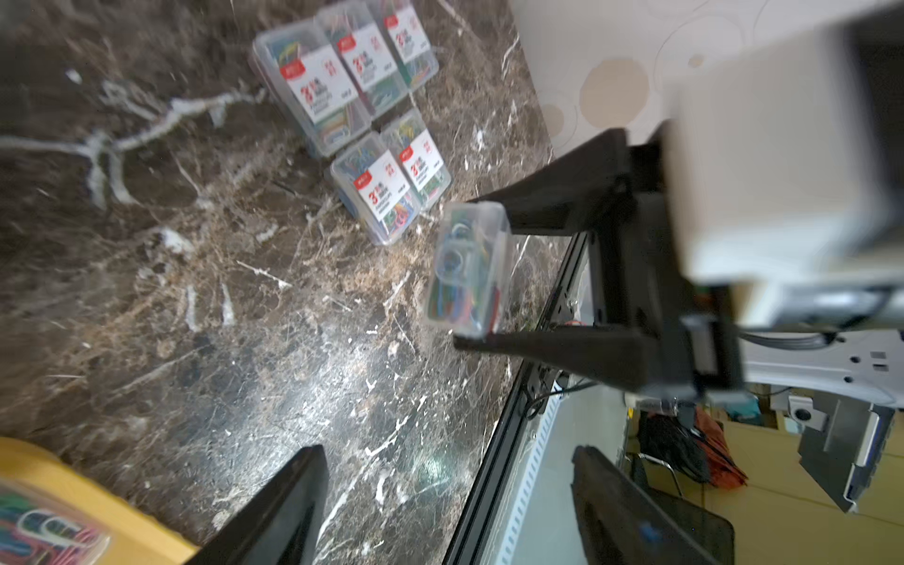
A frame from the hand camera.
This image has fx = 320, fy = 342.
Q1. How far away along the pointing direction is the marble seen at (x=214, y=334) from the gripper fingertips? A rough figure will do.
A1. 9 centimeters

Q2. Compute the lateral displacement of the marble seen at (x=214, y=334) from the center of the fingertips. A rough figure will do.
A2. left 13 centimeters

